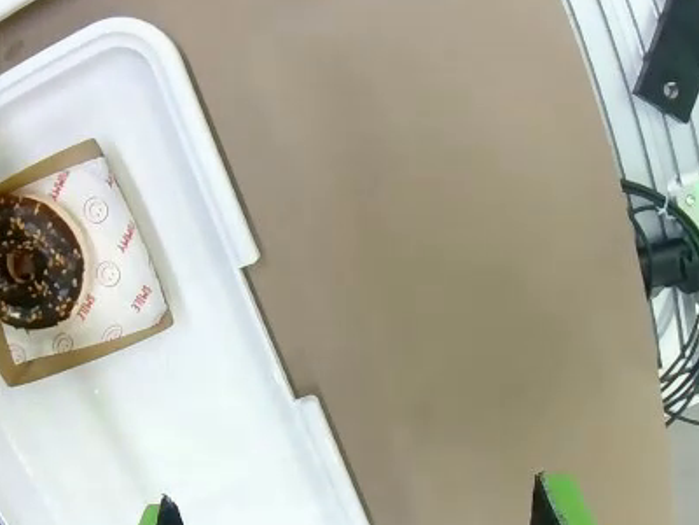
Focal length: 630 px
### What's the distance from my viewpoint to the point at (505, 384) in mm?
443 mm.

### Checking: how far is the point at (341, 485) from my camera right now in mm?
432 mm.

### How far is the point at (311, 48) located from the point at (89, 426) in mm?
314 mm.

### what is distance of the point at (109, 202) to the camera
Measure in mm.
392 mm.

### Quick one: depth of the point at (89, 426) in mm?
437 mm.

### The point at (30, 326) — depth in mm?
394 mm.

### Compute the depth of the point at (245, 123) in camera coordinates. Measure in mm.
398 mm.

